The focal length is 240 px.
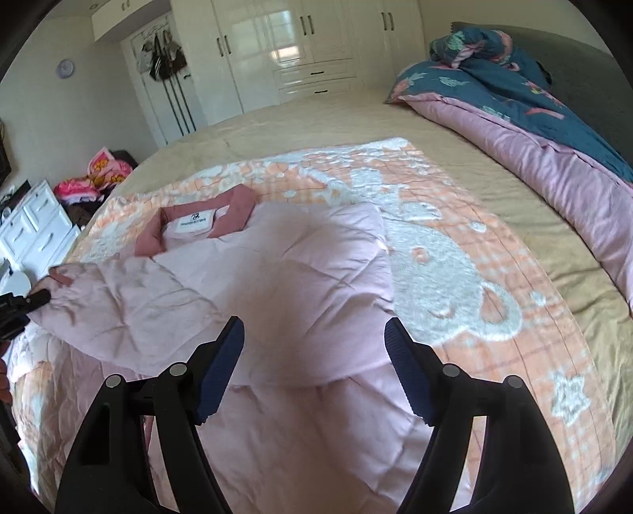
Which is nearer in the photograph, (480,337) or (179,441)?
(179,441)

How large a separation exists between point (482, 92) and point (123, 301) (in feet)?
3.35

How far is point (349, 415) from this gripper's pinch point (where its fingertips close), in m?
0.08

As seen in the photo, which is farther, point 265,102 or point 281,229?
point 265,102

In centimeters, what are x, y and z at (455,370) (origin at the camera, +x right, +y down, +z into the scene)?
(5.0, 3.9, 6.9)

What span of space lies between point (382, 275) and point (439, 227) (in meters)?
0.16

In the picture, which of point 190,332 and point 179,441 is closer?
point 179,441

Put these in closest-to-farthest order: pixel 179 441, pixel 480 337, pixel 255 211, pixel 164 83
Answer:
pixel 179 441 → pixel 480 337 → pixel 255 211 → pixel 164 83

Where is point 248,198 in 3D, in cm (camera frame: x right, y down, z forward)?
(-10.4, -9.7, 36.3)

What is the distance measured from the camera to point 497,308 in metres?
0.20

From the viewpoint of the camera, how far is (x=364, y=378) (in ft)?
0.53

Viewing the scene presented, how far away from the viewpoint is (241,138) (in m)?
0.81

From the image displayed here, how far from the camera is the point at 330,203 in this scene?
0.38 metres

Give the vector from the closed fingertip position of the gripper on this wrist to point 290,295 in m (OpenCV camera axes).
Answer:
(-0.022, -0.006, 0.078)

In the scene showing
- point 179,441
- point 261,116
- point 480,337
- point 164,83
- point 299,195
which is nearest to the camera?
point 179,441

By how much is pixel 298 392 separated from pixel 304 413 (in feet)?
0.06

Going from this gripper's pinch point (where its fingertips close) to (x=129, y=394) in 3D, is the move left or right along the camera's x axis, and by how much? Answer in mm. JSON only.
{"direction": "left", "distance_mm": 67}

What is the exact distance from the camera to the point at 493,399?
55 millimetres

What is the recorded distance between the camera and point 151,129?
2.39 meters

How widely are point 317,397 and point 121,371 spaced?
20.4cm

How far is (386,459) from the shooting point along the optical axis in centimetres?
11.5

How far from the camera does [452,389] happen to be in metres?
0.06

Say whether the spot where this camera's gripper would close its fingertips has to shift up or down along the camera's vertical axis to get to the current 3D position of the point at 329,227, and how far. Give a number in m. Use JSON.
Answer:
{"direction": "up", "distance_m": 0.070}

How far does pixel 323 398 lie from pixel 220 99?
2.65m

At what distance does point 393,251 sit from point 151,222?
0.42 metres

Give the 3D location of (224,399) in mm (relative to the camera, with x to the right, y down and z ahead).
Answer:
(-78, 121, 174)

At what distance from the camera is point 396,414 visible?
137mm
